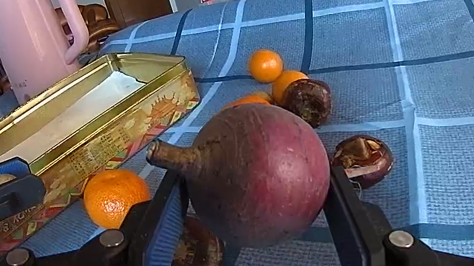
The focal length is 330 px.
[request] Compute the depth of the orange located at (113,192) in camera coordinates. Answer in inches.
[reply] I'd estimate 8 inches.
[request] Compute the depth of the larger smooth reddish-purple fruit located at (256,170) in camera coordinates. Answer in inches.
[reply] I'd estimate 4 inches.
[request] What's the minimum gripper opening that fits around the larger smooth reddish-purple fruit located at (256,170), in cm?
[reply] Somewhere near 4 centimeters.
